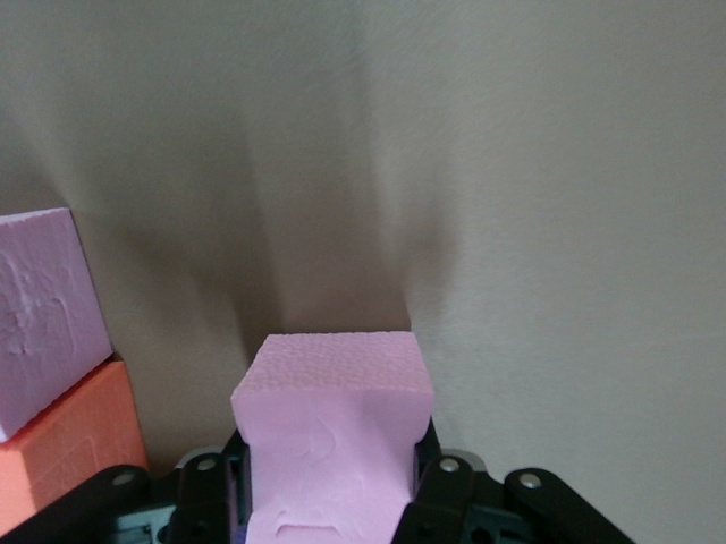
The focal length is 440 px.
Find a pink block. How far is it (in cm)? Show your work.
Location: (53, 337)
Edge pixels: (56, 210), (56, 398)
Apparent size = 398 − 210 = 188 px
Real size ≈ 6.9 cm
Distance = focal length × real size ÷ apparent size = 440 × 6.9 ÷ 188 = 16.1 cm
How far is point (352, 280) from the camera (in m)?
0.18
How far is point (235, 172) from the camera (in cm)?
16.6
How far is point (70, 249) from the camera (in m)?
0.17
